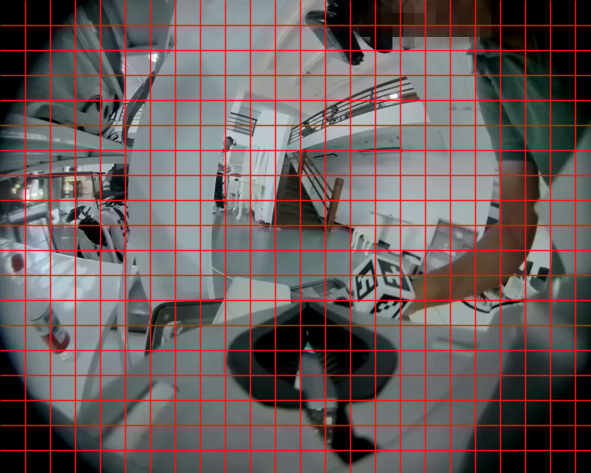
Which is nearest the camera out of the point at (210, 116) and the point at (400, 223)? the point at (210, 116)
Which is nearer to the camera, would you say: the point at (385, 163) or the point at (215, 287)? the point at (215, 287)
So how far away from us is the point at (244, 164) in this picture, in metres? 4.16 m
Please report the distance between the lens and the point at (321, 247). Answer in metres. 2.17 m
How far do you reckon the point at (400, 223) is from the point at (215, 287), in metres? 3.39 m
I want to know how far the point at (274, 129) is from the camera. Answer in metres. 2.54 m
